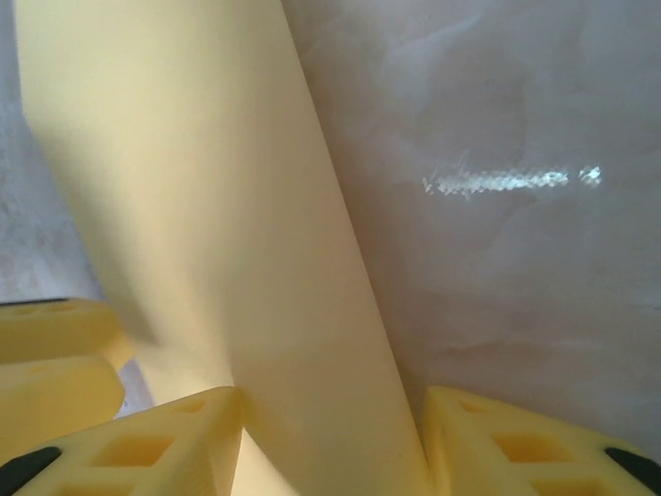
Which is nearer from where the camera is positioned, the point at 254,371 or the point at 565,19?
the point at 565,19

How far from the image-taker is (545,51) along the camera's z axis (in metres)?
0.070

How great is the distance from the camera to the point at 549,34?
69 millimetres

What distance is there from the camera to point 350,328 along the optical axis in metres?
0.091

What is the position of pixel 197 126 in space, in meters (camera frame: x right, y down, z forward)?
(-0.030, -0.029, 0.093)

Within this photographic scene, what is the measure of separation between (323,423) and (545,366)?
0.049m

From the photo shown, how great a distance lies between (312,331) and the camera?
9.0 cm

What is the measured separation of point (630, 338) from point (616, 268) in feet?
0.042

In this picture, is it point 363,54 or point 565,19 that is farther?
point 363,54

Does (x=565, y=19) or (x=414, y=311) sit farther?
(x=414, y=311)

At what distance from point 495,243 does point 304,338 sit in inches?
1.78

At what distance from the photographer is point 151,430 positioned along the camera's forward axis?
0.070m

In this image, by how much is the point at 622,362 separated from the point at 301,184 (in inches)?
2.81

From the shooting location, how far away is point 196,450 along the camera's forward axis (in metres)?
0.066

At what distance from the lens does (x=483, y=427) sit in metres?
0.070

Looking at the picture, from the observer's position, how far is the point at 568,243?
74mm

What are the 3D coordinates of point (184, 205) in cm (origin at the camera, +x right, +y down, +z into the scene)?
(-3.6, -1.1, 9.8)

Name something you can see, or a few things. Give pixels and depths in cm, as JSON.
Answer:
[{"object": "paper", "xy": [207, 227], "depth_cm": 9.6}]
